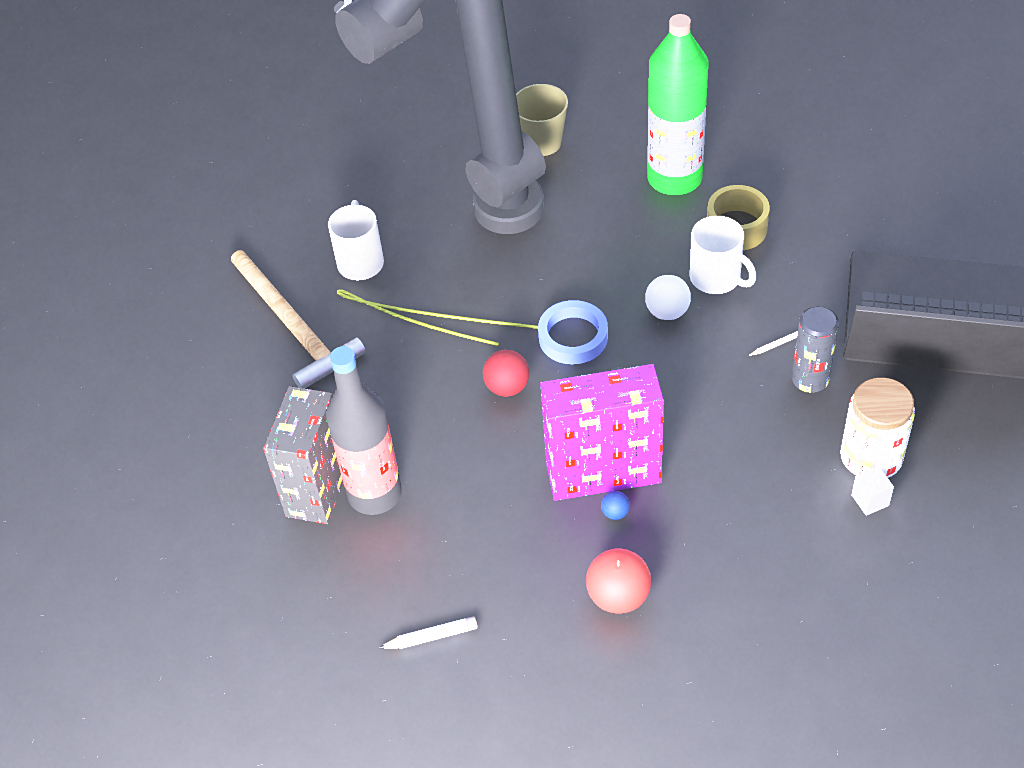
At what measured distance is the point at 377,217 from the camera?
243.8 centimetres

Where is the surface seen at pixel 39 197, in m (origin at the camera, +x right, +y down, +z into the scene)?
(-0.774, -0.306, 2.512)

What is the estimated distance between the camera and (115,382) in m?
2.264

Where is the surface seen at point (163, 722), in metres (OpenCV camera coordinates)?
(-0.438, 0.425, 1.924)

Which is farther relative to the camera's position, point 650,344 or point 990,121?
point 990,121

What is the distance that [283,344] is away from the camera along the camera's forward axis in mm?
2289

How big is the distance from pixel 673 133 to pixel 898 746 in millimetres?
972

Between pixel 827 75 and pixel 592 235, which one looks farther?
pixel 827 75

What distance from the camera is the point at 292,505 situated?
6.794ft

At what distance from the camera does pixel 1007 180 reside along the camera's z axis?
240.4cm

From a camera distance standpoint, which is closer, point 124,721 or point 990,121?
point 124,721

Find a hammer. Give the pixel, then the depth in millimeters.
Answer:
[293,324], 2280 millimeters

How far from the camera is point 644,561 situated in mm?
2024

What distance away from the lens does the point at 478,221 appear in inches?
94.96

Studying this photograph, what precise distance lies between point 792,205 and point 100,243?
3.597 feet

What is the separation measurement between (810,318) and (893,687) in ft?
1.662

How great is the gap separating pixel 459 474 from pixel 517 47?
89.8cm

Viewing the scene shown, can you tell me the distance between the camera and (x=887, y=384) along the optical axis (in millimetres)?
2015
